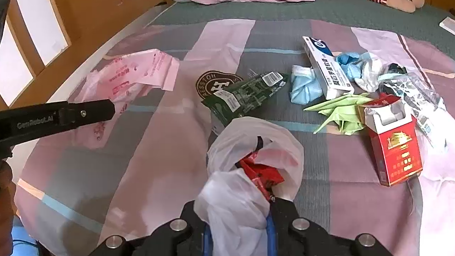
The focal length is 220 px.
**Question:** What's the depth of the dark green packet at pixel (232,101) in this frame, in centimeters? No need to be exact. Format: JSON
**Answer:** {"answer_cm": 27}

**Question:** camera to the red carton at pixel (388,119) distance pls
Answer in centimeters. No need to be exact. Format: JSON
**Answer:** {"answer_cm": 21}

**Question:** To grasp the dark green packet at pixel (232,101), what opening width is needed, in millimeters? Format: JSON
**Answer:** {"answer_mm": 40}

